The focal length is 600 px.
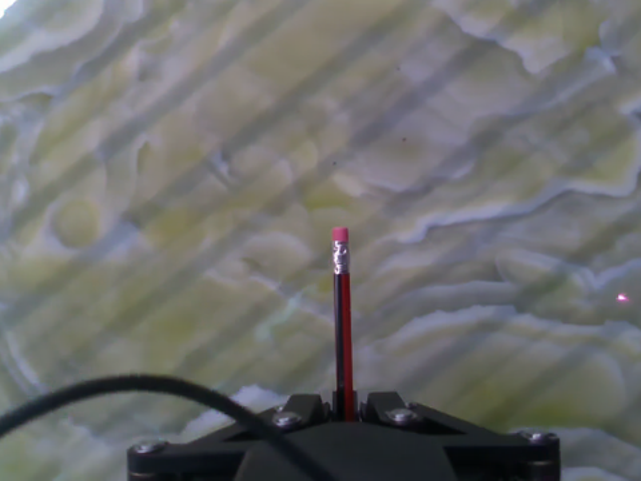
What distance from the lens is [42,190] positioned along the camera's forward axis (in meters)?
0.337

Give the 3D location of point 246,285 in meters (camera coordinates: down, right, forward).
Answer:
(0.024, -0.040, 0.327)

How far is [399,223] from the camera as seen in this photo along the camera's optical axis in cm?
31.8

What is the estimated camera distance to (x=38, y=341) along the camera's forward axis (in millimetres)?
338

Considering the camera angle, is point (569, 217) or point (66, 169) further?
point (66, 169)

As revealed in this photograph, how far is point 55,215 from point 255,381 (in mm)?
140

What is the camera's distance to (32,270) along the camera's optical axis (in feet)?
1.108

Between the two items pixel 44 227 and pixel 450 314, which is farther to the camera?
pixel 44 227

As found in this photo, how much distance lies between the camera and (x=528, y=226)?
0.311 metres

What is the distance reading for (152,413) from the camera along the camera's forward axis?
0.333 m

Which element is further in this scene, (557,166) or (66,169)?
(66,169)

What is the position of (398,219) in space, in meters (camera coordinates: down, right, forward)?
(-0.011, 0.042, 0.318)

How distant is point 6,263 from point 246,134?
148 mm

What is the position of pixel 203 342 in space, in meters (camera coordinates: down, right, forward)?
(0.055, -0.063, 0.329)

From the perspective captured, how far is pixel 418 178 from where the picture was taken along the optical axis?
1.039 ft

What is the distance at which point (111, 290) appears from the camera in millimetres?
334

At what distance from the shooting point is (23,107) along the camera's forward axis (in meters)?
0.337

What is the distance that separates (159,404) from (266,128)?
15.9cm

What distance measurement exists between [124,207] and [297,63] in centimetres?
12.1

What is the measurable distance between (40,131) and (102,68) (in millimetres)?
48

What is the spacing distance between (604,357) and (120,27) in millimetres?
310
